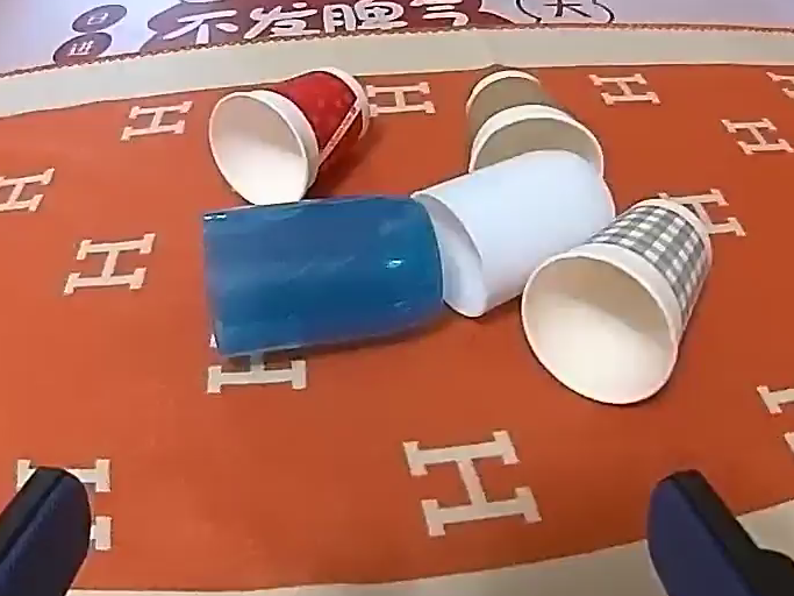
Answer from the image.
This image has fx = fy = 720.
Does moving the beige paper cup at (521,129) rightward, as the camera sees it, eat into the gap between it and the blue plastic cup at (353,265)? No
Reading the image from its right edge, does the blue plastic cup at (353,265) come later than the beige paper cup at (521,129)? Yes
